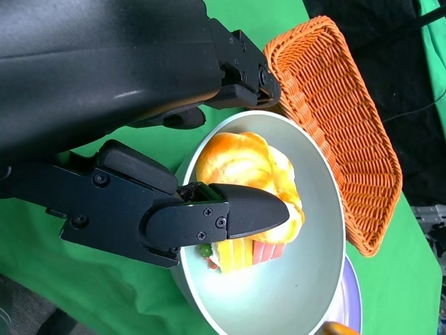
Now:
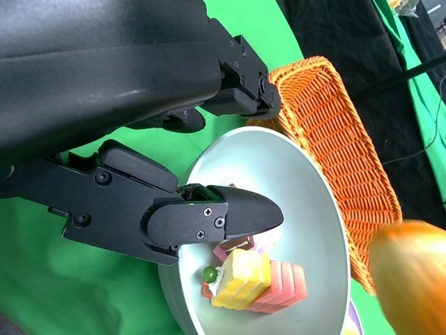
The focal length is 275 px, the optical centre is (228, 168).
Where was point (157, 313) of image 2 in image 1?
[167, 284]
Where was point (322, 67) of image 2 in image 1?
[324, 28]
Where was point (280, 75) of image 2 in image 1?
[277, 45]
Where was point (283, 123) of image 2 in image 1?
[282, 100]
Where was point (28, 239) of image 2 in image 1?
[44, 230]
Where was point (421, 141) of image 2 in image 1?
[431, 94]
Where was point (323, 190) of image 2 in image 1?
[321, 164]
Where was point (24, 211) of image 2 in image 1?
[36, 206]
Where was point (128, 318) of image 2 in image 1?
[142, 291]
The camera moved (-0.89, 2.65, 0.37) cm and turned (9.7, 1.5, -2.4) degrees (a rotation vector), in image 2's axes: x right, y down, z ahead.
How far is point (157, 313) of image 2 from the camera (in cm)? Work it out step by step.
In image 1: (167, 284)
Lens distortion: small
Without the rotation = (167, 284) rotated by (-9.7, -1.5, 2.4) degrees = (147, 342)
Parallax in y = 342 − 313 = 29 px
Pixels from centre = 342 − 168 = 174 px
Depth = (focal length × move down − pixels from centre × move ahead) / parallax = (275 × 2.65 − 174 × 0.37) / 29 = (728.75 − 64.38) / 29 = 664.37 / 29 = 22.9 cm
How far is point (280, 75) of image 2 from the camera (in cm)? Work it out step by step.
In image 1: (277, 45)
Lens distortion: small
Without the rotation = (277, 45) rotated by (-9.7, -1.5, 2.4) degrees = (271, 100)
Parallax in y = 100 − 75 = 25 px
Pixels from centre = 100 − 168 = -68 px
Depth = (focal length × move down − pixels from centre × move ahead) / parallax = (275 × 2.65 − (-68) × 0.37) / 25 = (728.75 − (-25.16)) / 25 = 753.91 / 25 = 30.2 cm
